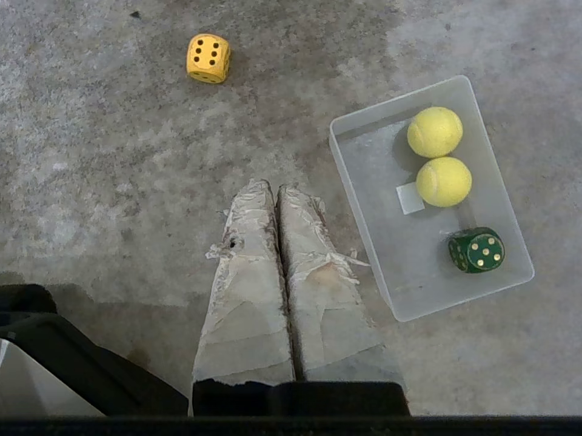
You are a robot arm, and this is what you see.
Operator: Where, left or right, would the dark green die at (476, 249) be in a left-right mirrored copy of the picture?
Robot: left
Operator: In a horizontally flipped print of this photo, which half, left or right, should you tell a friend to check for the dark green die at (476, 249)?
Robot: left
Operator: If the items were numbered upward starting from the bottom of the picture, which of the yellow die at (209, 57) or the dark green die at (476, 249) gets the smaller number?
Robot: the dark green die
